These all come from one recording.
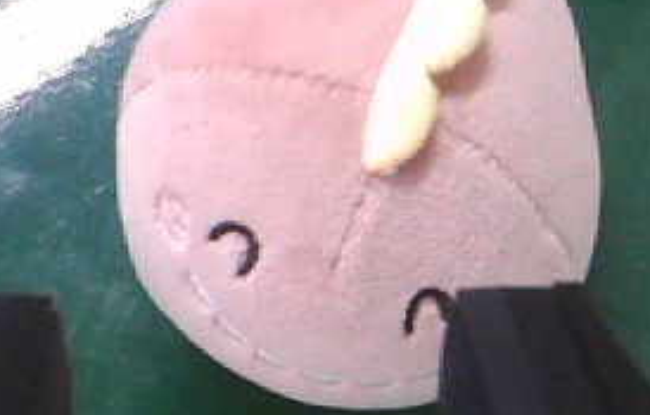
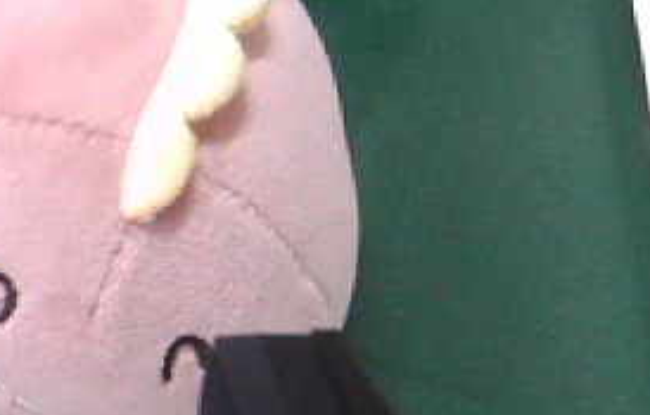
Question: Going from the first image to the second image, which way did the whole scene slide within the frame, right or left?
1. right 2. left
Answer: 2. left

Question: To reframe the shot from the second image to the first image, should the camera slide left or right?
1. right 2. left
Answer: 2. left

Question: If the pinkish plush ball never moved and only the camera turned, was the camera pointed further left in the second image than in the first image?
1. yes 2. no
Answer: 2. no

